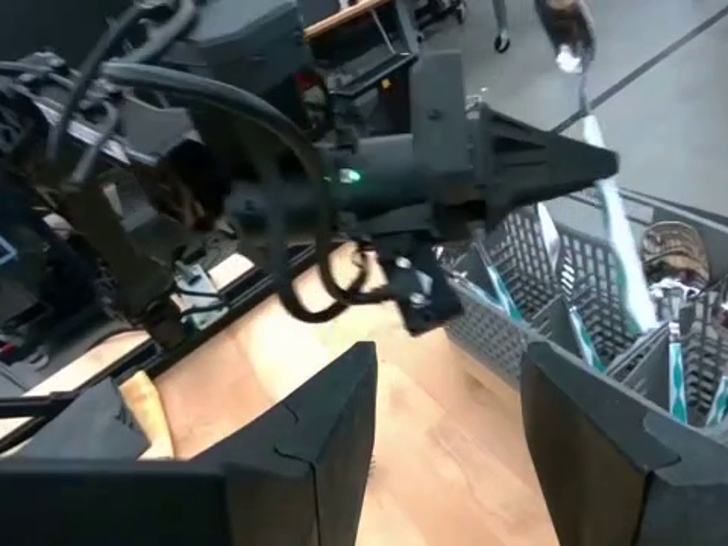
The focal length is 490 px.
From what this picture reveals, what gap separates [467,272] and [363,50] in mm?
3300

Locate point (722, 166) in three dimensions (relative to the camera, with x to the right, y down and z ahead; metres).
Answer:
(1.381, -0.413, 1.768)

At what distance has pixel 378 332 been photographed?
24.42 inches

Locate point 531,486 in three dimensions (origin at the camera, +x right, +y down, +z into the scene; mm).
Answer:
(142, 181, 403)

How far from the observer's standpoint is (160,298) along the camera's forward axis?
2.239 feet

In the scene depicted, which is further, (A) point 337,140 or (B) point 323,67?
(B) point 323,67

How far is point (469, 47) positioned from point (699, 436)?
4184 millimetres

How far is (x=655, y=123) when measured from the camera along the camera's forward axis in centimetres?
213.9

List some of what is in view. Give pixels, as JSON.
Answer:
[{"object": "basket", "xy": [628, 349]}]

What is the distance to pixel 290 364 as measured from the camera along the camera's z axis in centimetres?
63.8

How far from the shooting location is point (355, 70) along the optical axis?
3250 millimetres

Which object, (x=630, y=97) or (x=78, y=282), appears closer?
(x=630, y=97)

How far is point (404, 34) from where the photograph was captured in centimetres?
331.5

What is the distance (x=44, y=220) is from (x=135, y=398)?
229.4 centimetres

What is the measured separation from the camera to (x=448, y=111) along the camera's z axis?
198 millimetres

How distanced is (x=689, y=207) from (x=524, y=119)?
116.5 centimetres

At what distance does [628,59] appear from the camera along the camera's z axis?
269.1 cm

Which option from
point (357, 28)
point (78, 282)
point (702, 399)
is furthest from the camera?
point (357, 28)
